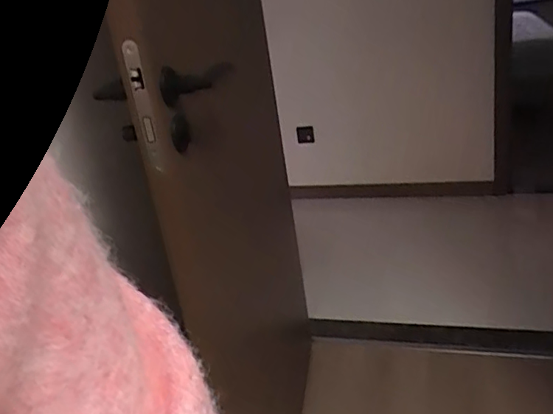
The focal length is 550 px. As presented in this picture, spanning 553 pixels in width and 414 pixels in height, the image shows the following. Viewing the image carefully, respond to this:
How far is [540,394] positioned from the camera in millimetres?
1432

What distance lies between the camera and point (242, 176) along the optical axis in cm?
157.6

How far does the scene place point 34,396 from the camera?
224 mm

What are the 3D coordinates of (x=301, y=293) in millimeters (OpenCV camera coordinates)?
(75, 256, 1627)

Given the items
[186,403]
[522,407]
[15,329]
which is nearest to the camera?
[15,329]

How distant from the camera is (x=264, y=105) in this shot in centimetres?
147.9

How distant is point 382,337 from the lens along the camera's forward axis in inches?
66.55

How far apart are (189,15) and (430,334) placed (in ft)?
4.288

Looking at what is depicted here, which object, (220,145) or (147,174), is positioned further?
(220,145)

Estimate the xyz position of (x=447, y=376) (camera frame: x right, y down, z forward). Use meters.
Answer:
(0.475, 0.469, 1.527)

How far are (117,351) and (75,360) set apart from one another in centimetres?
2.5

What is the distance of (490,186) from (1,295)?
2.323 meters

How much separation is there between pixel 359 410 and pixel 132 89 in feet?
3.940

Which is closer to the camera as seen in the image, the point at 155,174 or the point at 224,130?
the point at 155,174

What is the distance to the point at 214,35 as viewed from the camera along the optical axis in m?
0.663

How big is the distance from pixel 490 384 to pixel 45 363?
4.884 ft

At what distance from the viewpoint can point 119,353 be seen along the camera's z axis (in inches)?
10.21

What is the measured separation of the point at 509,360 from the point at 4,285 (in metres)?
1.578

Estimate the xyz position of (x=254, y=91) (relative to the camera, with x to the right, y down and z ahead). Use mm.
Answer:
(-60, -307, 1464)

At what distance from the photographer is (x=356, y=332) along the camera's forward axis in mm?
1677

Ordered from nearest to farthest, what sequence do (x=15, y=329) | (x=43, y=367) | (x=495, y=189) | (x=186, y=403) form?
(x=15, y=329)
(x=43, y=367)
(x=186, y=403)
(x=495, y=189)

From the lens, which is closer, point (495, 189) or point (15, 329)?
point (15, 329)

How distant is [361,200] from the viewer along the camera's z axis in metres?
2.522
